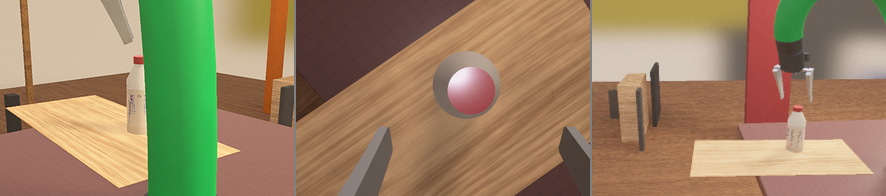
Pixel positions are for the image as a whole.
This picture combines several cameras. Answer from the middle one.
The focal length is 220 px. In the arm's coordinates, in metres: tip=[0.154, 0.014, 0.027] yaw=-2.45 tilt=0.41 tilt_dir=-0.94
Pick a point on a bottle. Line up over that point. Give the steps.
Bottle: at (466, 84)
Spot straight below the gripper: (468, 114)
Offset right in the image ~ -0.004 m
Offset up in the image ~ 0.025 m
Image right, in the arm's axes = (cos(yaw), sin(yaw)) = (cos(-2.45), sin(-2.45)) = (-0.770, -0.638)
Image up, in the arm's axes = (-sin(yaw), cos(yaw)) = (0.638, -0.770)
Move = offset right * image right + offset up * image up = -0.004 * (-0.770, -0.638) + 0.025 * (0.638, -0.770) = (0.019, -0.017) m
Target = tip + move = (0.154, 0.014) + (0.019, -0.017) = (0.173, -0.003) m
Length of the move = sqrt(0.019**2 + (-0.017)**2) = 0.025 m
Lined up before moving (within 0.02 m)? 0.025 >= 0.02, so no
